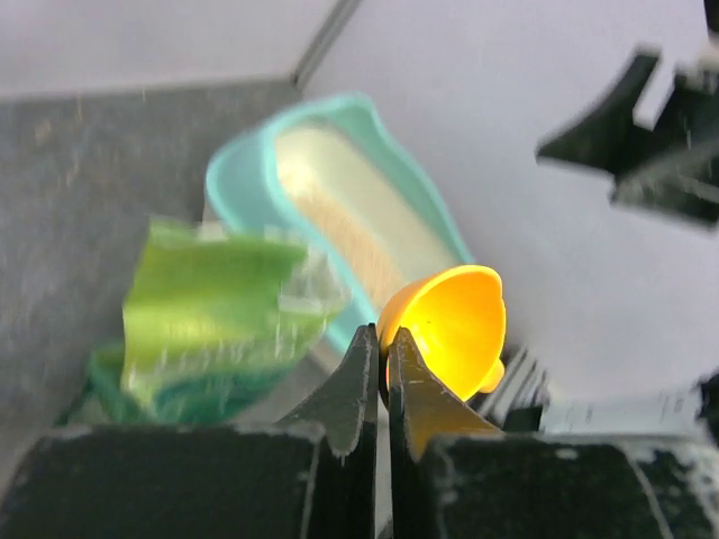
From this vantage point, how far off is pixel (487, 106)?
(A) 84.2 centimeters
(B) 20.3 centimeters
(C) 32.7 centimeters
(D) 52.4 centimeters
A
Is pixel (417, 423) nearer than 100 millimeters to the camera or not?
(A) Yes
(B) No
A
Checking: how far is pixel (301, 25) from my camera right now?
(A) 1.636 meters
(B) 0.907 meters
B
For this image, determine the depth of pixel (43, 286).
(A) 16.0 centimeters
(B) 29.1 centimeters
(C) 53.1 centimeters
C
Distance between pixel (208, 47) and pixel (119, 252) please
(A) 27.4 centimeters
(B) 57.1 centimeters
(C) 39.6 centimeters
C
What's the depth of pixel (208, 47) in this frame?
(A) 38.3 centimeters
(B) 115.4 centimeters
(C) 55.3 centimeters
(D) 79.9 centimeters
D
